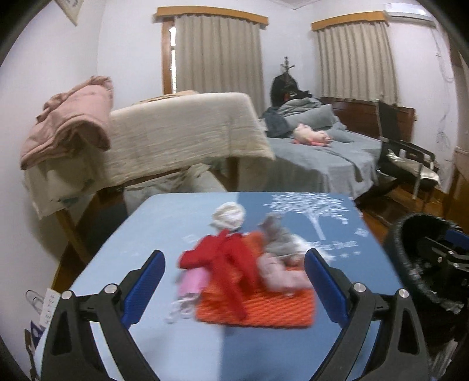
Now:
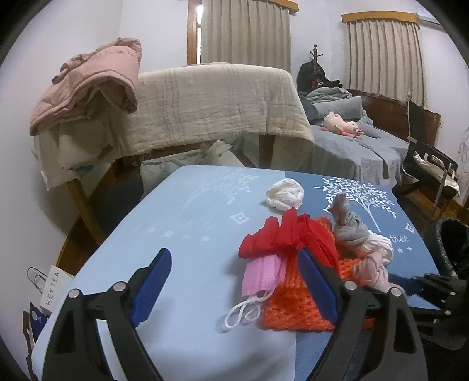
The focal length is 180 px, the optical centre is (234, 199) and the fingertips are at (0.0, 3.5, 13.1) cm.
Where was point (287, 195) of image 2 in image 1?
[227, 216]
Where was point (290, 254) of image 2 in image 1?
[210, 265]
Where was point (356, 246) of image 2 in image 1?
[285, 257]
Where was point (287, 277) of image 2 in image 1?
[210, 284]
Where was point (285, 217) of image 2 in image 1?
[218, 236]
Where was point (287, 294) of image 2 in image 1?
[210, 296]
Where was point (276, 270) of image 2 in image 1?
[204, 278]
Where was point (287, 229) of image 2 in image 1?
[213, 246]
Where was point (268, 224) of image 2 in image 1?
[203, 243]
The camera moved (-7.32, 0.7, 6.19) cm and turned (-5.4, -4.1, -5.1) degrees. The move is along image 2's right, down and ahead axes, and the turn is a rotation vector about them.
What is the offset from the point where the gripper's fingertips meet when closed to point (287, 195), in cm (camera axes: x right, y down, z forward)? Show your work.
Same point in image 1: (227, 216)
Lens distortion: small
Without the rotation = (227, 216) rotated by (5.4, 4.1, 5.1) degrees = (239, 199)
Shift in x = 239 - 287 = -48 px
Pixels from centre = 239 - 234 = 5 px
Depth = (focal length × move right - pixels from centre × move ahead) / shift = (180 × (-7.32) - 5 × 6.19) / (-48) = (-1317.6 - 30.95) / (-48) = -1348.55 / (-48) = 28.1 cm
Right of the camera ≈ 8.5 cm
Down from the camera ≈ -0.7 cm
Offset = (right, down, depth) - fingertips = (8.5, -0.7, 28.1) - (0.0, 3.5, 13.1) = (8.5, -4.2, 15.0) cm
Between the fingers? no
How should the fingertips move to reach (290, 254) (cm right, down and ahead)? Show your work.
Same point in image 1: (210, 265)
Lens distortion: too large to triangulate
Depth ≈ 15.7 cm
Right of the camera ≈ 5.3 cm
Down from the camera ≈ 5.1 cm
Offset = (right, down, depth) - fingertips = (5.3, 5.1, 15.7) - (0.0, 3.5, 13.1) = (5.3, 1.6, 2.6) cm
Between the fingers? no
